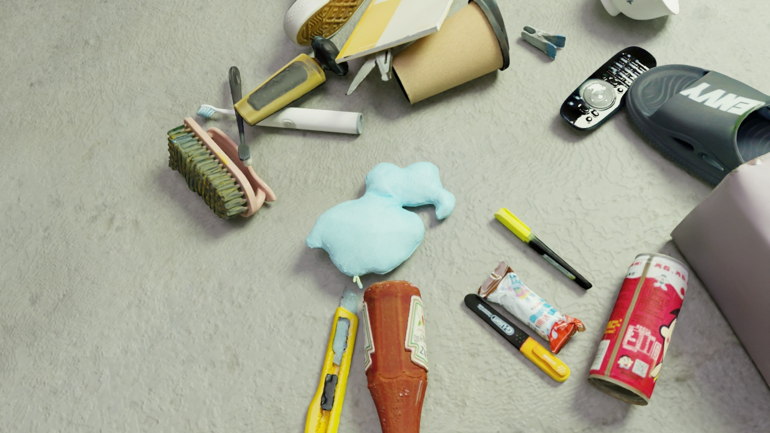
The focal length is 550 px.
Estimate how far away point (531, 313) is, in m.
0.534
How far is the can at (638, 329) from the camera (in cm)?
51.2
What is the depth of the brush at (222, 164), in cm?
65.5
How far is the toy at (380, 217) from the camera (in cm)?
60.0
